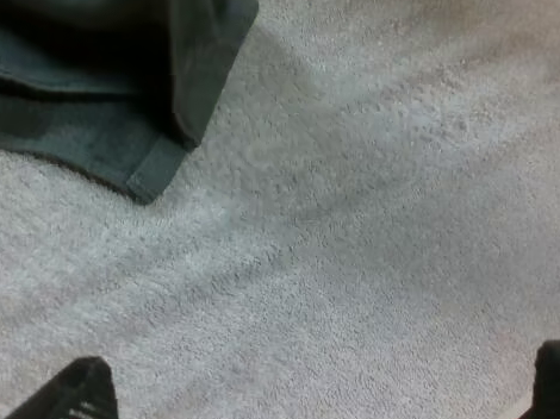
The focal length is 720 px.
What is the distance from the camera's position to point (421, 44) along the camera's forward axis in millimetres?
490

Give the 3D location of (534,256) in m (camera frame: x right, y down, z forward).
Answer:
(0.155, 0.029, 0.440)

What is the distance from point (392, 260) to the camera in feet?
1.34

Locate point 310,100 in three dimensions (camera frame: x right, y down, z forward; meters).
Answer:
(0.018, -0.066, 0.440)

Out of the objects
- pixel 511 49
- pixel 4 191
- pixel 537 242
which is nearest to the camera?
pixel 4 191

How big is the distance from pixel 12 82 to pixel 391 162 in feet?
0.71

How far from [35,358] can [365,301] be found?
0.17 metres

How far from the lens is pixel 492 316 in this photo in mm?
411

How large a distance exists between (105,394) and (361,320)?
0.30 metres

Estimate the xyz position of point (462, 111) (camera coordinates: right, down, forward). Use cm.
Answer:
(12.0, -6.4, 47.5)

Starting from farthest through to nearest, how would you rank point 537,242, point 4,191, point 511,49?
point 511,49 → point 537,242 → point 4,191

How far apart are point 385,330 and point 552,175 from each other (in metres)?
0.17

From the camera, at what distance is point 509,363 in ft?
1.31

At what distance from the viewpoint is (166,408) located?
33.3cm

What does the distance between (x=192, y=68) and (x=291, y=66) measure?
0.220 feet

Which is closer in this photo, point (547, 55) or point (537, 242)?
point (537, 242)

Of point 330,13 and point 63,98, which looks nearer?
point 63,98

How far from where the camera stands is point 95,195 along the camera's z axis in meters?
0.37

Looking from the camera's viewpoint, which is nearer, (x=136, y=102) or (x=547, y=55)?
(x=136, y=102)

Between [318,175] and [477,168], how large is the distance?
11.0cm

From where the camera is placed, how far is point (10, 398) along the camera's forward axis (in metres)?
0.32

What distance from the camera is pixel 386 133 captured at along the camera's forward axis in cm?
44.6

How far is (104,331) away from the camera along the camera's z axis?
0.34 m
